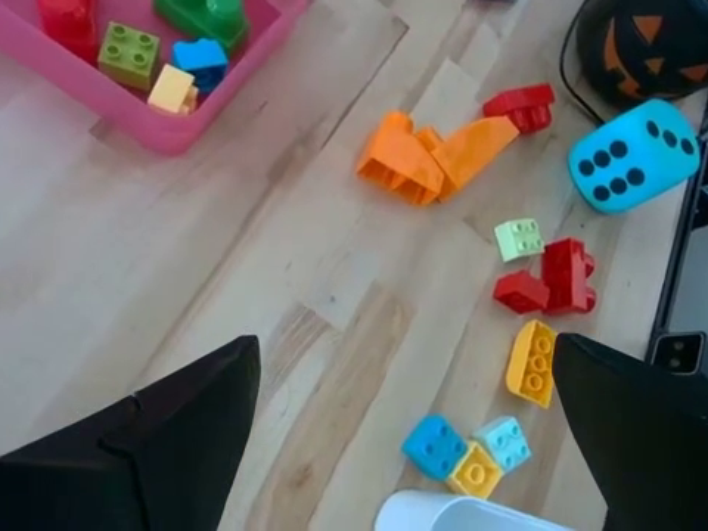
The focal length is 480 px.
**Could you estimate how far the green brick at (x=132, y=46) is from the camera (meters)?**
~0.316 m

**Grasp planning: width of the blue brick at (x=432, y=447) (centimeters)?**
~3.7 cm

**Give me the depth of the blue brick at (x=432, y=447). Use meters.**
~0.331 m

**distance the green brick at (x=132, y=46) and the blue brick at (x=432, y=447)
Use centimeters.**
~34.0 cm

